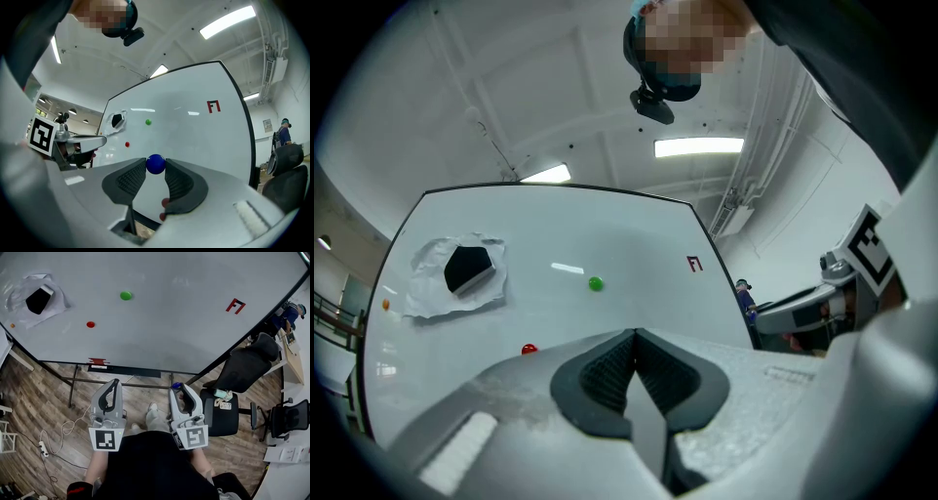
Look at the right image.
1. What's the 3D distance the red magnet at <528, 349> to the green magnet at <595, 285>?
I'd say 181 millimeters.
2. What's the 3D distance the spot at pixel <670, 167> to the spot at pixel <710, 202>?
I'd say 1391 millimeters.
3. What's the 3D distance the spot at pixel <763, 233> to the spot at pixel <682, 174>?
I'd say 2255 millimeters.
